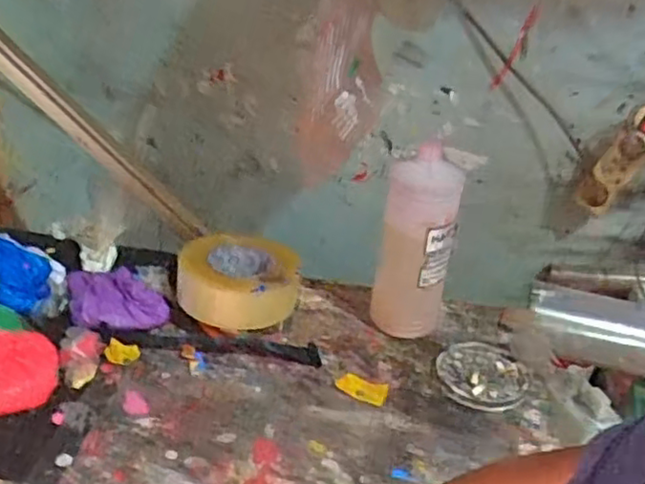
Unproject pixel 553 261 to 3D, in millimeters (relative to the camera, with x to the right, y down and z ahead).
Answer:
(392, 33, 1146)

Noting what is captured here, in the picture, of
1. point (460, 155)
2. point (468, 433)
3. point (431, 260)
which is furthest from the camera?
point (460, 155)

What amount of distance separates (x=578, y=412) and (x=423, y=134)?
48.0 centimetres

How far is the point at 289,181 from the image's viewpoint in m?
1.162

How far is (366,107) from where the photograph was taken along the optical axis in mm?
1014

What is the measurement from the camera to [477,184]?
1110 mm

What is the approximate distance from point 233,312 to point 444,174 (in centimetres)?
27.2

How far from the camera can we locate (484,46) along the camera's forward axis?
0.982 meters

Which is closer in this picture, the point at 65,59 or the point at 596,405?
the point at 596,405

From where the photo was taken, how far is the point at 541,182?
1107mm

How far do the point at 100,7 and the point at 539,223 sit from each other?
0.785 metres

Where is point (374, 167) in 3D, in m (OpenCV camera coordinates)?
(0.087, -0.125, 1.134)

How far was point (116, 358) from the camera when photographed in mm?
717

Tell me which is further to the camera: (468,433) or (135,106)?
(135,106)

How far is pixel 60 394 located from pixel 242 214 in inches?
22.95

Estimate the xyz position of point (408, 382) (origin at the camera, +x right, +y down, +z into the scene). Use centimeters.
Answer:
(9.3, 15.1, 72.8)

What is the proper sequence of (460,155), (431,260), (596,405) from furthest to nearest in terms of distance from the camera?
1. (460,155)
2. (596,405)
3. (431,260)

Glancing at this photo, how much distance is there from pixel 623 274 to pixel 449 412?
589 mm

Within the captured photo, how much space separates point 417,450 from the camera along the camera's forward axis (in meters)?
0.657

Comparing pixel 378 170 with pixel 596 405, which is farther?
pixel 378 170

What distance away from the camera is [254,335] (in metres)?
0.750

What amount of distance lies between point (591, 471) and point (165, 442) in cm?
39.7

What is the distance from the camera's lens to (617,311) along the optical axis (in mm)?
976
